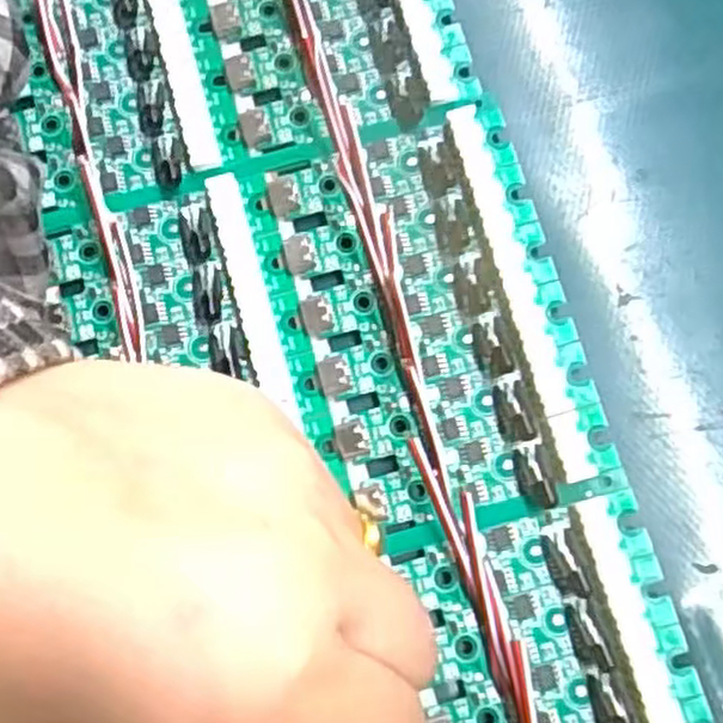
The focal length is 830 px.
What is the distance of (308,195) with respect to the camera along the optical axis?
21.1cm

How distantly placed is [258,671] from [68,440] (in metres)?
0.048

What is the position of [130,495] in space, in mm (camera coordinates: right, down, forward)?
(-37, 21, 134)

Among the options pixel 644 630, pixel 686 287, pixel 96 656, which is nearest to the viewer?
pixel 96 656

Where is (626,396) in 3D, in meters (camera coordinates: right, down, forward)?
(0.065, 0.008, 0.205)

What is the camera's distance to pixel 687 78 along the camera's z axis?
8.69 inches

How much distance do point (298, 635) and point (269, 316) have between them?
0.095 metres

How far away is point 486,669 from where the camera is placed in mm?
192

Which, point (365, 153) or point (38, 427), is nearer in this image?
point (38, 427)

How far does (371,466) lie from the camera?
203 millimetres

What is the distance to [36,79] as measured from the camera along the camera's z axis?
0.219 metres

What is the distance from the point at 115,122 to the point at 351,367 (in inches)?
3.57

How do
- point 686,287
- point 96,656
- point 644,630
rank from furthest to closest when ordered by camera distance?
point 686,287 → point 644,630 → point 96,656

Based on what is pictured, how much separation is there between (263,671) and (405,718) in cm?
4.0

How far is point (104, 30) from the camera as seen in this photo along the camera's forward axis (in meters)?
0.221

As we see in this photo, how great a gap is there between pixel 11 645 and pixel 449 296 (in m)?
0.126

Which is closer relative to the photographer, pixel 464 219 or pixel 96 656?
pixel 96 656

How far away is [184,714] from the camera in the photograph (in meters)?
0.122

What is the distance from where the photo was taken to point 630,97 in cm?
22.1

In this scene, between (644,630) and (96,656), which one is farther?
(644,630)

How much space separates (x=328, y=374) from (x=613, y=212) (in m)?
0.085

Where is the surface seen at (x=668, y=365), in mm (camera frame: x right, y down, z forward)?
(76, 1, 206)

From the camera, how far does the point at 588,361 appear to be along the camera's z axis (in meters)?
0.205
